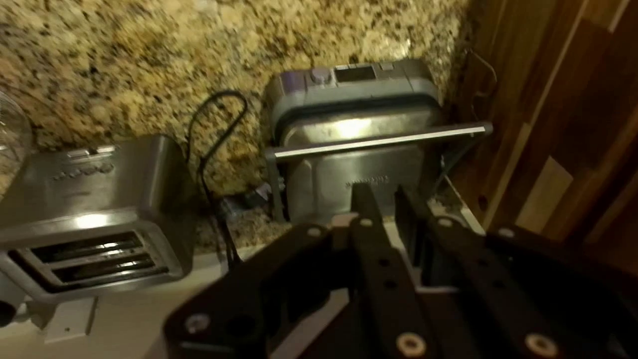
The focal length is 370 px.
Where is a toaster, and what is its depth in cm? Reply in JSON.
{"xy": [98, 208], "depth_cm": 52.2}
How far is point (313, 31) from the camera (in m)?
0.593
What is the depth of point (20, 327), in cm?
64.1
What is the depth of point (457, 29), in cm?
64.1
